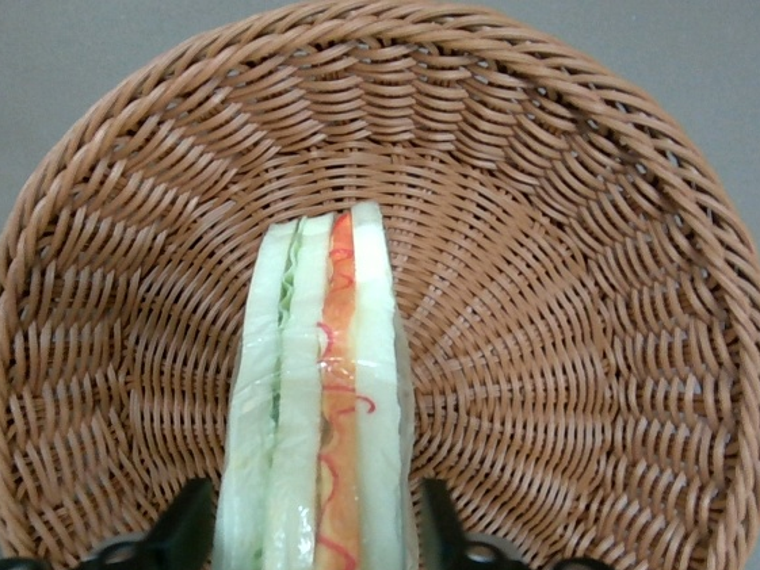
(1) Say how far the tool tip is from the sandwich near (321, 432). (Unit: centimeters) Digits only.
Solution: 3.2
